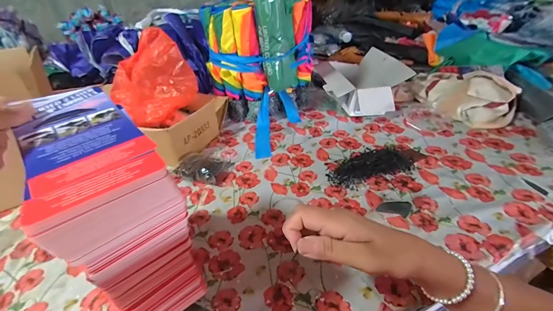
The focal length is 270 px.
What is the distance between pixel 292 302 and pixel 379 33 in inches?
41.16

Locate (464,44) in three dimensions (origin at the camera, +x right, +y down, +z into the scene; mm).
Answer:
(550, -325, 793)

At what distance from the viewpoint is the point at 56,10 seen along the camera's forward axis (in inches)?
83.38

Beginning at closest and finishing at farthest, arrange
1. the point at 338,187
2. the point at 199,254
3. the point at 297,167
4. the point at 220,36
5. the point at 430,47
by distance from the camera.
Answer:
the point at 199,254 → the point at 338,187 → the point at 297,167 → the point at 220,36 → the point at 430,47

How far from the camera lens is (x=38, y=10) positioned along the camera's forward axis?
2060 mm

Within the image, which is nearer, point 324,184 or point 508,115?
point 324,184

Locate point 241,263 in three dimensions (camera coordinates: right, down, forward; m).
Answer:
(-0.052, 0.163, 0.409)

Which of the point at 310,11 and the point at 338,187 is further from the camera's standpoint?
the point at 310,11

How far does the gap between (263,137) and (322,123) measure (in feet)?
0.550

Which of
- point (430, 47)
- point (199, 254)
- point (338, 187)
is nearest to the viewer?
point (199, 254)

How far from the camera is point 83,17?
3.457 ft

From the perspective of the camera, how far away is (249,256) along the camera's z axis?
0.419 metres

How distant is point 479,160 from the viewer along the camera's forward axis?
559 mm

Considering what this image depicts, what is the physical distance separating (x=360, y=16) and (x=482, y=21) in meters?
0.484

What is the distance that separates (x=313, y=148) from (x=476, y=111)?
406mm

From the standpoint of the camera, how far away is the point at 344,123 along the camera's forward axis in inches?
29.17

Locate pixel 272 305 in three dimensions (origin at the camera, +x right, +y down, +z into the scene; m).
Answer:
(-0.005, 0.196, 0.353)

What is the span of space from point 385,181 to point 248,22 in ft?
1.536

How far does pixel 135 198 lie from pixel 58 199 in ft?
0.150

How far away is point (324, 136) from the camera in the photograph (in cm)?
69.8

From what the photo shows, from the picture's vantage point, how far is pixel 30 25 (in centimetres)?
117.3

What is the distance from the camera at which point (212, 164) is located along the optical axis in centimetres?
57.3

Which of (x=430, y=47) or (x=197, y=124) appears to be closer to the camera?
(x=197, y=124)
